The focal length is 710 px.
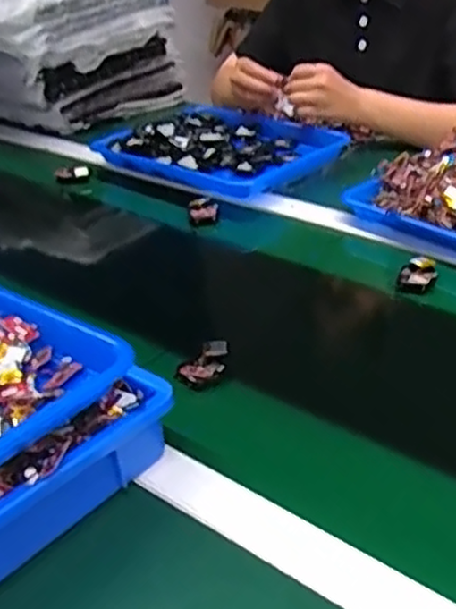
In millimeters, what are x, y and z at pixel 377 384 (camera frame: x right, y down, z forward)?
(295, 157, 1378)

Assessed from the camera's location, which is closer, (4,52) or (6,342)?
(6,342)

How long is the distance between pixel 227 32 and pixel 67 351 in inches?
79.78

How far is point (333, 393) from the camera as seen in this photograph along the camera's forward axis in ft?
4.681

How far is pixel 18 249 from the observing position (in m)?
1.418

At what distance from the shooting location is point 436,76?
1.095 metres

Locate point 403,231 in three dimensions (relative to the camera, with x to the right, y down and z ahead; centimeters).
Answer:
(20.2, -8.4, 81.1)

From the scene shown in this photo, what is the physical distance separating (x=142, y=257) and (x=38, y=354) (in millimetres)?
1316

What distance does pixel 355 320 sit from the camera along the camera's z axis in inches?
54.05

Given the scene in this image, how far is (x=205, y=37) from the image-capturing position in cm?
253.0

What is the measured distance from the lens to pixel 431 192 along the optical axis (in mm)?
799

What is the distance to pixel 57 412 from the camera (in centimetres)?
44.9

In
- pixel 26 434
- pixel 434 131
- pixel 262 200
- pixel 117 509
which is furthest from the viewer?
pixel 434 131

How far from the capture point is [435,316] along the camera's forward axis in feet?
4.214

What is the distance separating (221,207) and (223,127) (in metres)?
0.255

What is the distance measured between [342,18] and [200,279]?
0.952 m

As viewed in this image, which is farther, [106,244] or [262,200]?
[106,244]

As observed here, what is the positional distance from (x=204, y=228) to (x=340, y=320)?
55.3 cm

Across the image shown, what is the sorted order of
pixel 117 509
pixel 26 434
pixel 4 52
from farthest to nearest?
1. pixel 4 52
2. pixel 117 509
3. pixel 26 434

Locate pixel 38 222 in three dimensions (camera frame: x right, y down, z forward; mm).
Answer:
(-376, -162, 1500)

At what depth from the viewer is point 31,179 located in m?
1.387

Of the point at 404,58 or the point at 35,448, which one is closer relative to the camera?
the point at 35,448

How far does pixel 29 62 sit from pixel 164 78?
0.275 m
